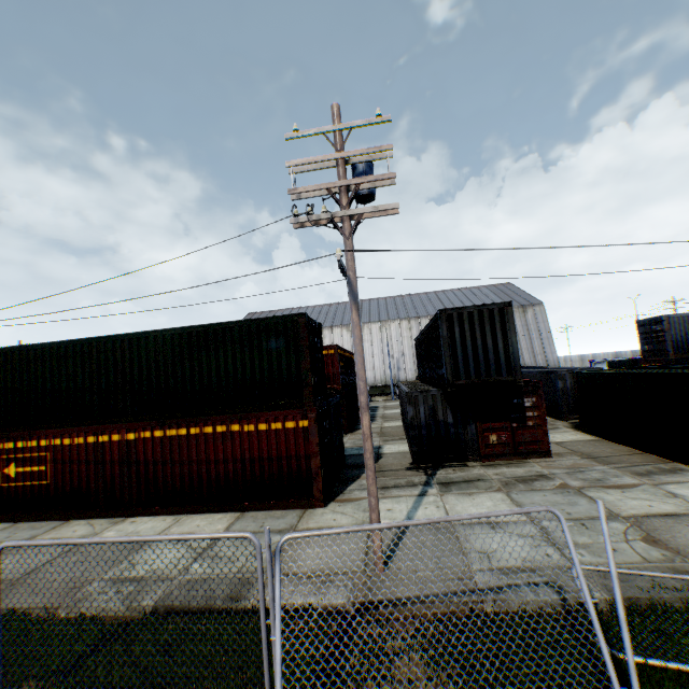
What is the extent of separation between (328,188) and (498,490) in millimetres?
9796

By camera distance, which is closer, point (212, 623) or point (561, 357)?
point (212, 623)

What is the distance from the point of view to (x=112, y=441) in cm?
1147

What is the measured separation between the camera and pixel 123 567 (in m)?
7.92

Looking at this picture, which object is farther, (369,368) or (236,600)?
(369,368)

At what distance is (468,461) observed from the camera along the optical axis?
1393 centimetres

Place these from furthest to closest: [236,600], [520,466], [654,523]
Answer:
[520,466], [654,523], [236,600]

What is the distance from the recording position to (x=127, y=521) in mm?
10781

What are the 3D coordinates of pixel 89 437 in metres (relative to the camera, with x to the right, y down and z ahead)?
(-8.56, 3.13, 11.58)

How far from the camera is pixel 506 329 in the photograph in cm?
1240

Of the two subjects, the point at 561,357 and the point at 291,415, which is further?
the point at 561,357

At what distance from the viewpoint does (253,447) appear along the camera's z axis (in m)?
10.9

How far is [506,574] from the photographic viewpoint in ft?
20.9

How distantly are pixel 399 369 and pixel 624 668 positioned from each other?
146ft

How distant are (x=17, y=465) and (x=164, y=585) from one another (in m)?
8.94

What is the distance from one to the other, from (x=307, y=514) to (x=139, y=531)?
4.85m

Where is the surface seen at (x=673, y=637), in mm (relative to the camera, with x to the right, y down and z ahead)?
(4378, 3905, 4586)

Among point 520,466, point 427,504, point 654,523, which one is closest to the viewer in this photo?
point 654,523

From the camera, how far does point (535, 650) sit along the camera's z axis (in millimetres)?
4688

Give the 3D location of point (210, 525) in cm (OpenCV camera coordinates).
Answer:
(-383, 519, 985)

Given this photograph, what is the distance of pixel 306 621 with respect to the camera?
5.78 metres

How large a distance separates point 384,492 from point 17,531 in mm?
11641

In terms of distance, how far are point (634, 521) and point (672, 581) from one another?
7.88 ft
